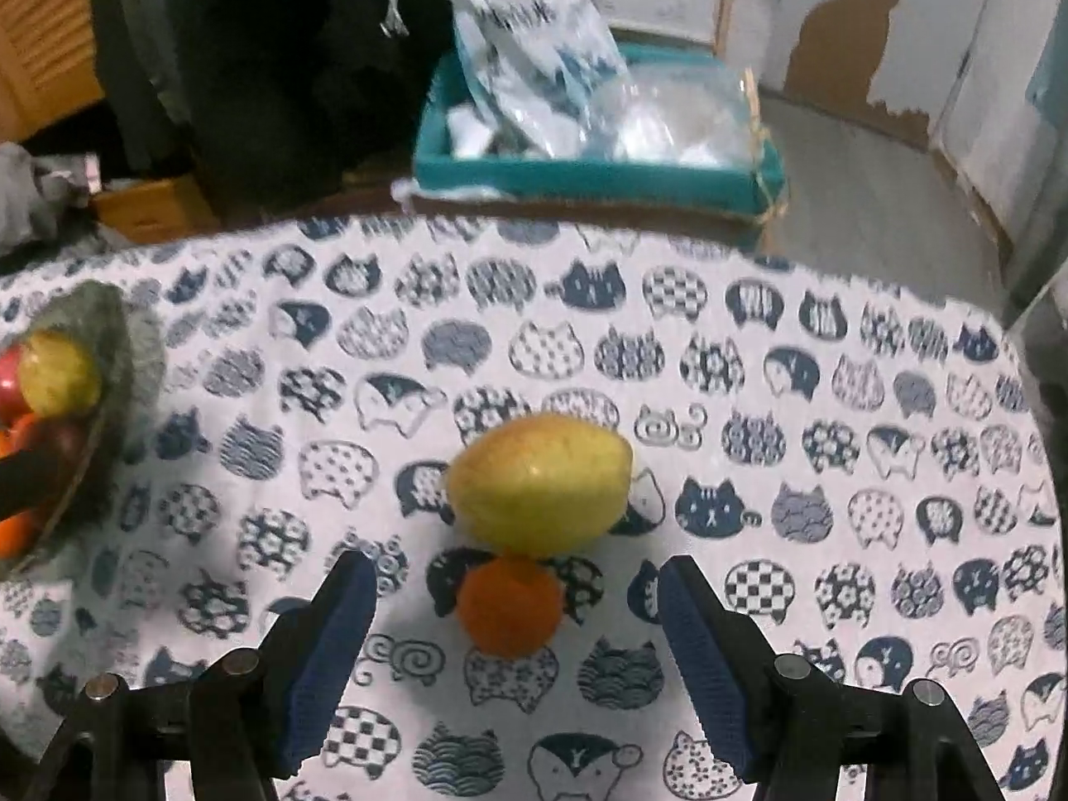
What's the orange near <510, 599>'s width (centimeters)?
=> 4.4 centimeters
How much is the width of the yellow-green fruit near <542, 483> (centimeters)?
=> 7.6 centimeters
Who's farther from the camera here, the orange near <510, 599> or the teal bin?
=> the teal bin
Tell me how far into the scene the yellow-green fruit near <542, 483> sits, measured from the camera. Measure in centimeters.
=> 19.8 centimeters
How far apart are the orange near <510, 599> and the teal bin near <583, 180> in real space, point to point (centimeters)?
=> 36.6 centimeters
